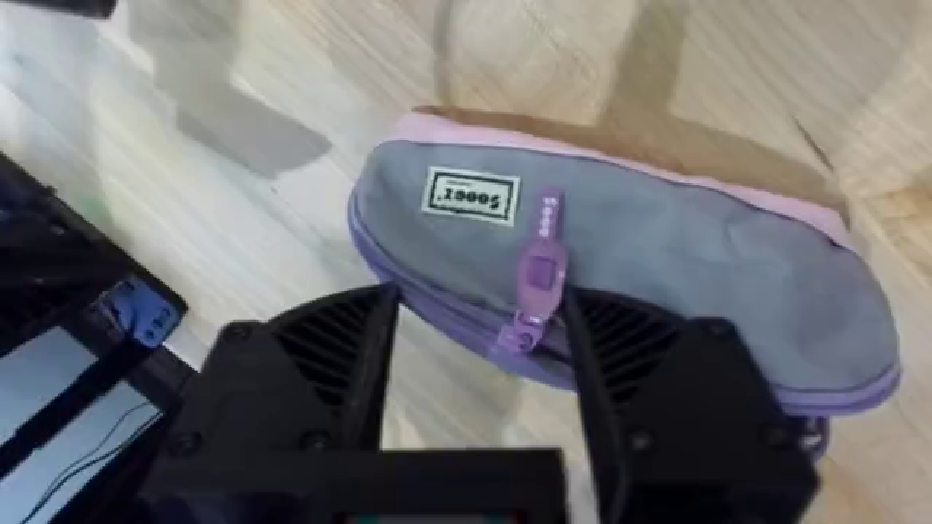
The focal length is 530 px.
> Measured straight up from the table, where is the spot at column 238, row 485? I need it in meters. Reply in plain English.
Relative to the table, the height of the spot at column 238, row 485 is 0.205 m.
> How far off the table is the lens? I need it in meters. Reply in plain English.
The camera is 0.240 m above the table.
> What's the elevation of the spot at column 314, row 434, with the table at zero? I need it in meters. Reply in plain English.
Relative to the table, the height of the spot at column 314, row 434 is 0.190 m.
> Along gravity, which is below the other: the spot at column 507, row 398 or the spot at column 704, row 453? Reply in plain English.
Of the spot at column 507, row 398 and the spot at column 704, row 453, the spot at column 507, row 398 is lower.
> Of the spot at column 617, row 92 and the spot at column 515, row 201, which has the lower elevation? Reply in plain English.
The one that's lower is the spot at column 617, row 92.
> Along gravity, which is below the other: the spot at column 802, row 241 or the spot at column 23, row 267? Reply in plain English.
The one that's lower is the spot at column 802, row 241.
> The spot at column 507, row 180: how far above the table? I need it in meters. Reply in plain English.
The spot at column 507, row 180 is 0.049 m above the table.
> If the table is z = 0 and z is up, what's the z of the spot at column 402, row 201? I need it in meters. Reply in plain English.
Relative to the table, the height of the spot at column 402, row 201 is 0.063 m.
